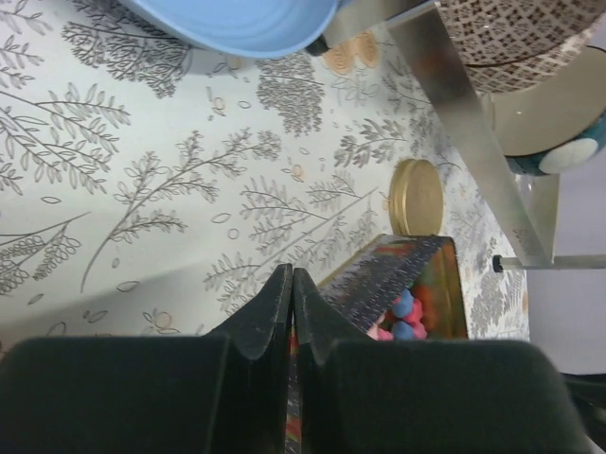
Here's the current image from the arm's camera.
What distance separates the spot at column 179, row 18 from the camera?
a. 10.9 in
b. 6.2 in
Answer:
b
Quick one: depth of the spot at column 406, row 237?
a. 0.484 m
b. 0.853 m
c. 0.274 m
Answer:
c
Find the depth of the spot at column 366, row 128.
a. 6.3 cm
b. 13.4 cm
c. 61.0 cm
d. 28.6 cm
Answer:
d
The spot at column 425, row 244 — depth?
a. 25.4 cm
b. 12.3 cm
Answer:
a
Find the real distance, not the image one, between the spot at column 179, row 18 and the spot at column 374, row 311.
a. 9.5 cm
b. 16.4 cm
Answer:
b
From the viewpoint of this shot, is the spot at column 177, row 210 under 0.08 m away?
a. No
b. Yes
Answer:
a
